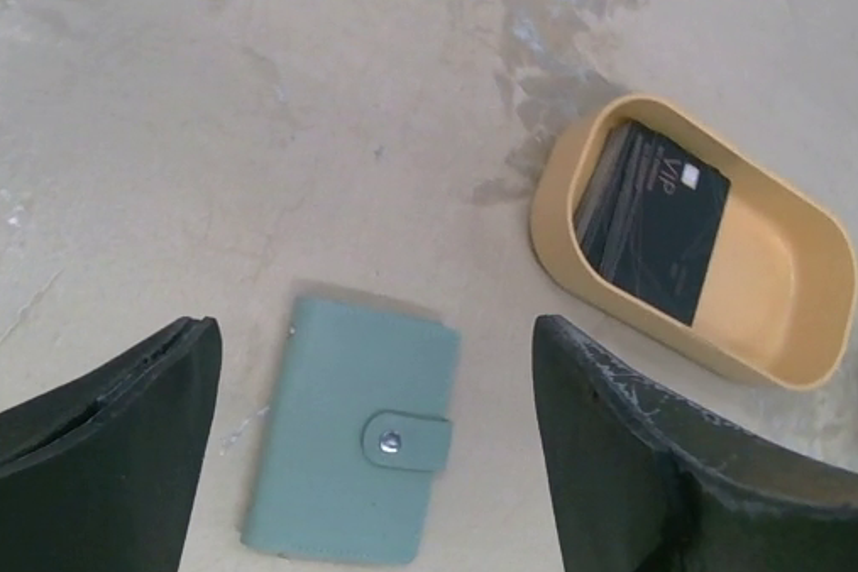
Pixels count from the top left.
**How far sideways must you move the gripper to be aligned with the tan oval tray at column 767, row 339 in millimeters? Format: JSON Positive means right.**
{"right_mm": 213}

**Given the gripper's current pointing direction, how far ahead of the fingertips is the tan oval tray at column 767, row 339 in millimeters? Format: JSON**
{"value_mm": 146}

